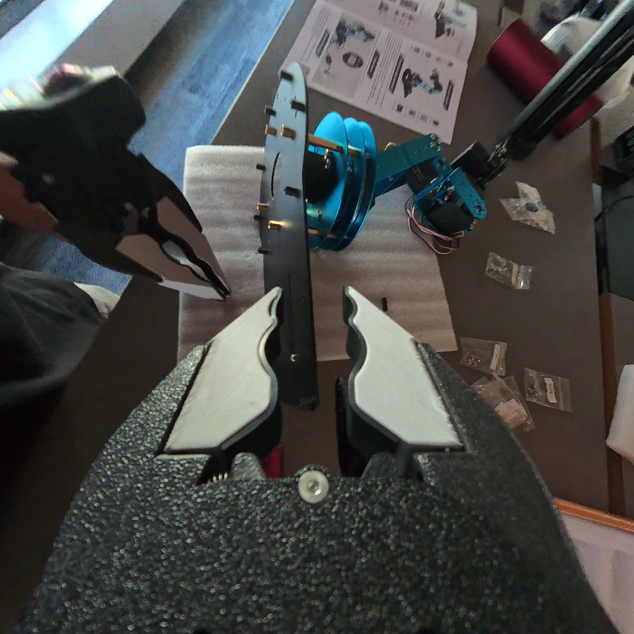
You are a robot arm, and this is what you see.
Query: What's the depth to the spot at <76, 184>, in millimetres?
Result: 183 millimetres
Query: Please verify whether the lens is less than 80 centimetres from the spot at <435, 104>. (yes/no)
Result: yes
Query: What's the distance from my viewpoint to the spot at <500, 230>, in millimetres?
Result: 384 millimetres
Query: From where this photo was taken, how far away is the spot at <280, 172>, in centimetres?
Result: 24.2 centimetres
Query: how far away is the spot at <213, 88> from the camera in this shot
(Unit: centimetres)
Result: 174.7 centimetres
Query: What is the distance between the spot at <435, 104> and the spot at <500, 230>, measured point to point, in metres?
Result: 0.243 metres
